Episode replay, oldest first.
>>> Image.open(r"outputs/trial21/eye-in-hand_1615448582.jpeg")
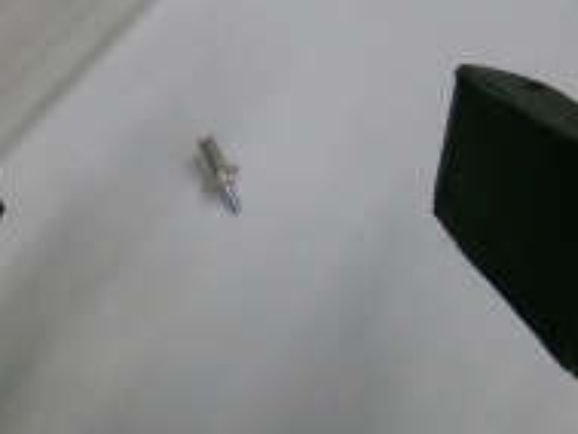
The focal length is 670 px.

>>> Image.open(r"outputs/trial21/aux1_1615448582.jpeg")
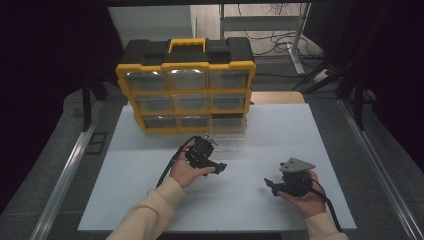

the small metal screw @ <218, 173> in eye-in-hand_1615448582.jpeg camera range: 16 centimetres
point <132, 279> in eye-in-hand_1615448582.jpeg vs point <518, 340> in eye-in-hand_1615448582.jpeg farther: point <518, 340> in eye-in-hand_1615448582.jpeg
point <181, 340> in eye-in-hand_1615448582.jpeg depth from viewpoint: 15 centimetres
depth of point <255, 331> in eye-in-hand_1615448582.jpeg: 16 centimetres
